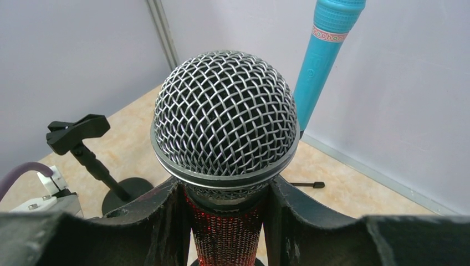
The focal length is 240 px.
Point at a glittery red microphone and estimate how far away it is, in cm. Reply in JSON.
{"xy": [225, 131], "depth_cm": 7.2}
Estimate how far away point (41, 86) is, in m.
0.59
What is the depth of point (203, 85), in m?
0.08
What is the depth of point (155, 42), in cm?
76.0
